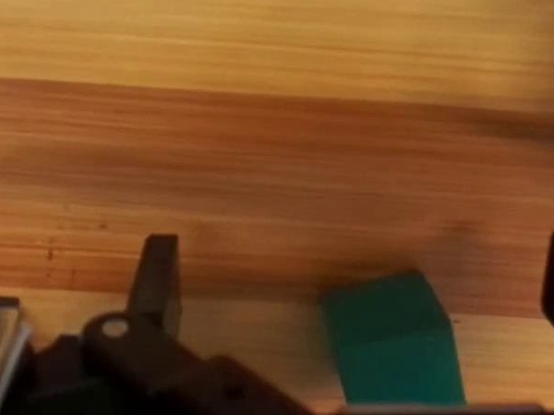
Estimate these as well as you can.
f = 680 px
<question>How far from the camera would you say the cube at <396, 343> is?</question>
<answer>About 169mm</answer>
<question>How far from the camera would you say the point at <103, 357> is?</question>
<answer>About 106mm</answer>
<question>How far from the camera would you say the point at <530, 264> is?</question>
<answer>About 194mm</answer>
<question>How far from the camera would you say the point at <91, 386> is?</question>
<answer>About 109mm</answer>
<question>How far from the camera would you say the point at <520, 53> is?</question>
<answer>About 172mm</answer>
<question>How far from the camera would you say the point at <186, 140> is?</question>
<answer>About 178mm</answer>
